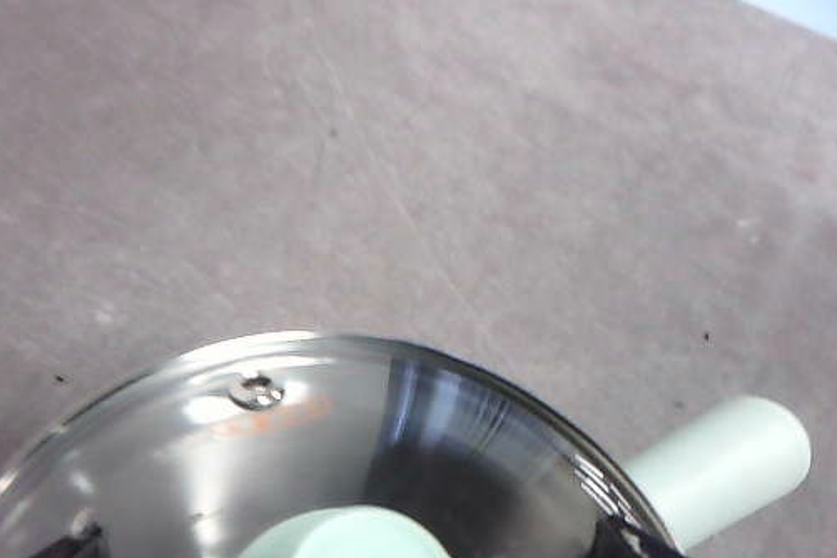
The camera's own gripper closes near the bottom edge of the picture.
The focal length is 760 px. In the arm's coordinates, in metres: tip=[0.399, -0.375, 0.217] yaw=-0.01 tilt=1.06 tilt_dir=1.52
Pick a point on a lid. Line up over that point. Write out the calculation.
Lid: at (258, 431)
Where the gripper would land: (359, 543)
Error right in the picture: about -0.020 m
Error up in the picture: about 0.042 m
Picture right, in the arm's axes = (cos(yaw), sin(yaw)) = (cos(-0.01), sin(-0.01)) = (1.000, -0.010)
Picture up, in the arm's axes = (-sin(yaw), cos(yaw)) = (0.010, 1.000)
Move = error right * picture right + error up * picture up = -0.020 * (1.000, -0.010) + 0.042 * (0.010, 1.000) = (-0.020, 0.042) m
Target = tip + move = (0.399, -0.375) + (-0.020, 0.042) = (0.379, -0.333) m
Distance to move = sqrt((-0.020)^2 + 0.042^2) = 0.047 m
Already lined up (within 0.02 m)? 0.047 >= 0.02, so no
